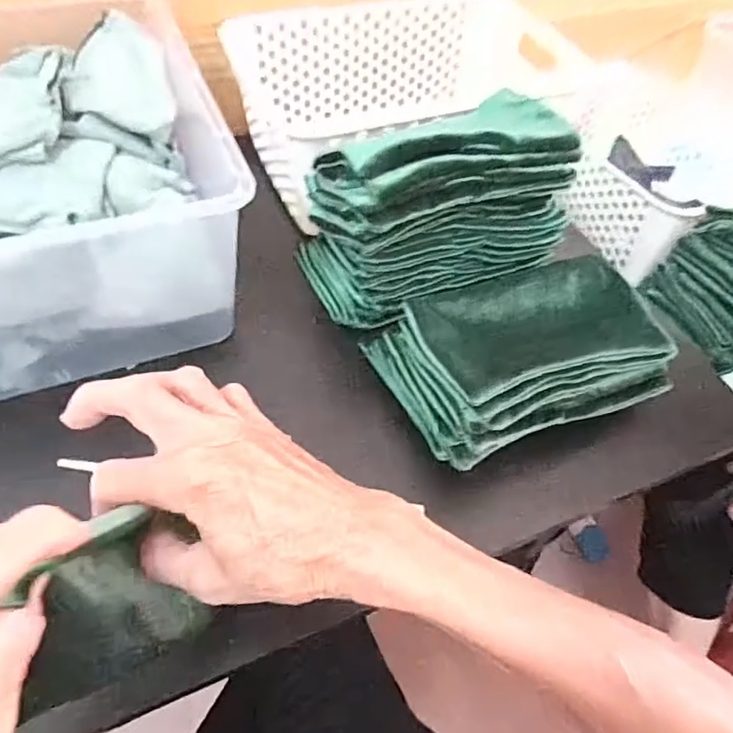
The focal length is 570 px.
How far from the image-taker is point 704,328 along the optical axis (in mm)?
553

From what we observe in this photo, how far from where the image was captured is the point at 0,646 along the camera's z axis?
0.176m

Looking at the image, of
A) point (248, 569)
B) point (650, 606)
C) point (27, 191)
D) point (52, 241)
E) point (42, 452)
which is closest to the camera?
point (248, 569)

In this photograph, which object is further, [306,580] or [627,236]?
[627,236]

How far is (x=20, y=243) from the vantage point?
30.3 cm

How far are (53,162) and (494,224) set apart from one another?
322 millimetres

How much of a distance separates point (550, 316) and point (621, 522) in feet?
1.968

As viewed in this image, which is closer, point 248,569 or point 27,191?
point 248,569

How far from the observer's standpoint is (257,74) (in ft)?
1.858

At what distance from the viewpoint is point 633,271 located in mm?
608

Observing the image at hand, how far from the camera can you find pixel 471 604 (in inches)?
9.37

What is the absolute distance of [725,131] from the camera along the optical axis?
2.943ft

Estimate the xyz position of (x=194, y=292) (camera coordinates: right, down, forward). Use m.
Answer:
(-0.123, -0.053, 0.407)

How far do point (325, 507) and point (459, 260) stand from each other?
255mm

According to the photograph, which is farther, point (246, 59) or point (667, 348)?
point (246, 59)

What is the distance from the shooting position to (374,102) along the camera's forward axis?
64.2 centimetres

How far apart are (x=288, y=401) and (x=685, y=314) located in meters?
0.417

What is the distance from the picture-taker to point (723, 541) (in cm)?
80.9

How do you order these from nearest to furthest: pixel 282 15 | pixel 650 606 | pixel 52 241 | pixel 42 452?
pixel 52 241
pixel 42 452
pixel 282 15
pixel 650 606

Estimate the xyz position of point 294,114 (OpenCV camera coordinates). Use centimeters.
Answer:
(-7.8, -27.1, 61.2)

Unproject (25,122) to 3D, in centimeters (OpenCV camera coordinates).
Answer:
(-24.5, -17.6, 41.0)

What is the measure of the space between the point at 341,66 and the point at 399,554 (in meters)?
0.535

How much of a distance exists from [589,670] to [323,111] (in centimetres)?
57.9
